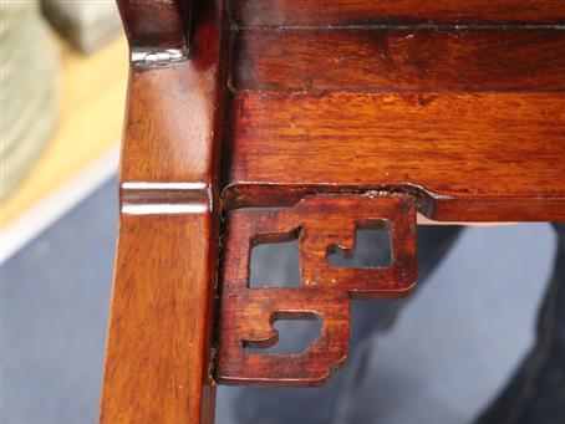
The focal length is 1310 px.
> Find the depth of the geometric carved cutout @ (315, 284).
51.9 cm
> Longest side of the geometric carved cutout @ (315, 284) — how long?
10.2 cm
> is the geometric carved cutout @ (315, 284) over 5 cm wide
Yes
